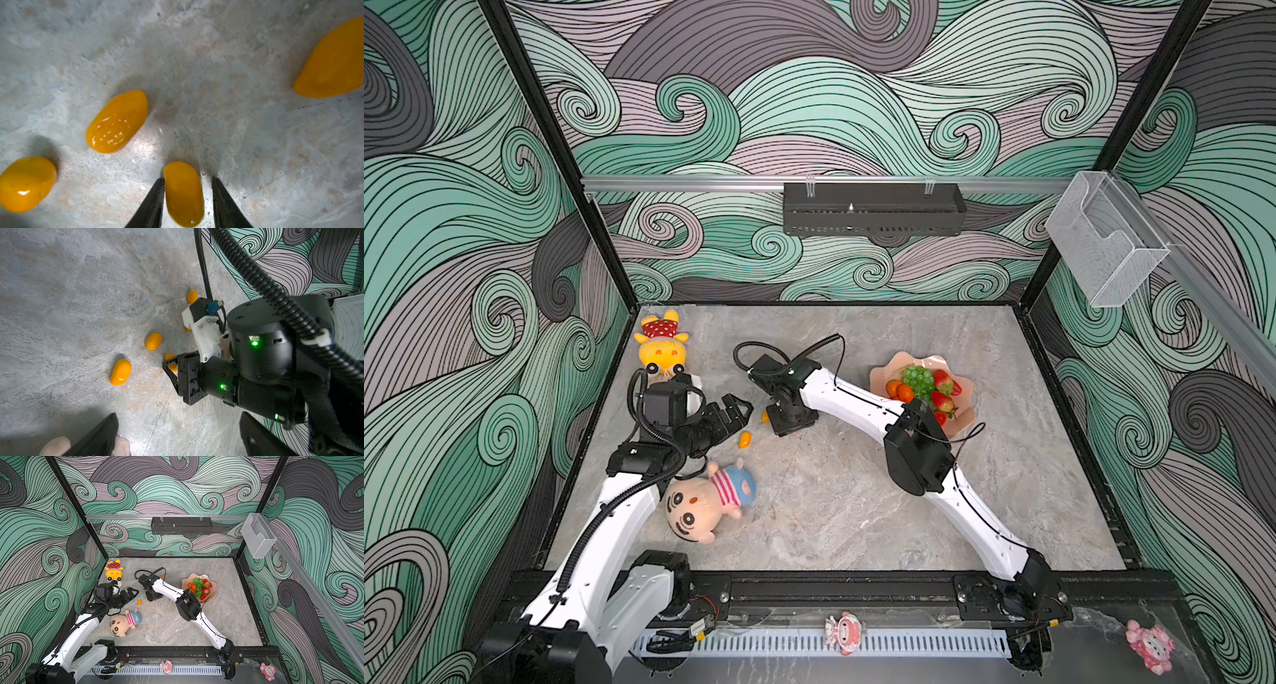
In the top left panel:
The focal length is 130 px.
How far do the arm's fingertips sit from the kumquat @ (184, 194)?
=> The distance from the fingertips to the kumquat @ (184, 194) is 1.9cm.
